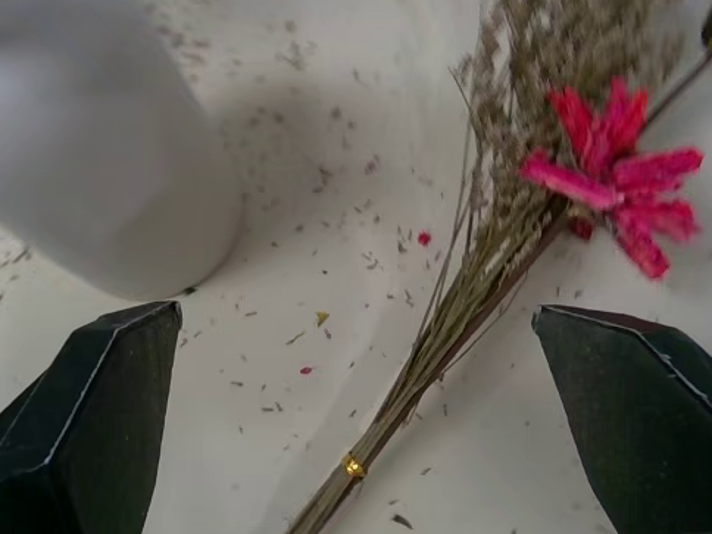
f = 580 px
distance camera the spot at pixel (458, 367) Approximately 207 millimetres.
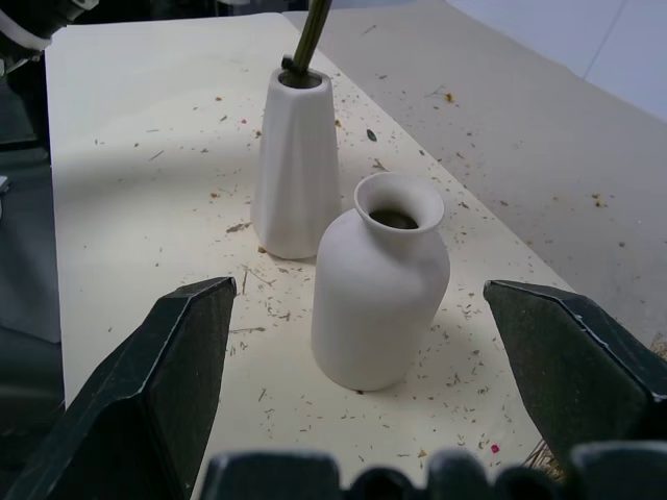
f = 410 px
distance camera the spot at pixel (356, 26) Approximately 770 millimetres.
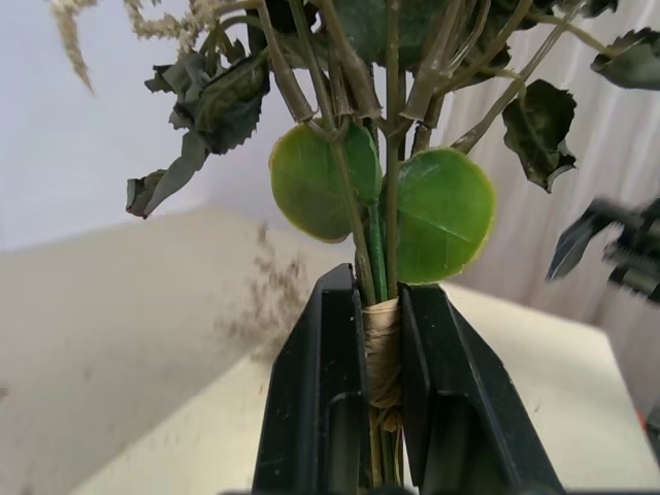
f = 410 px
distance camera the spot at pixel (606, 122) Approximately 891 millimetres.
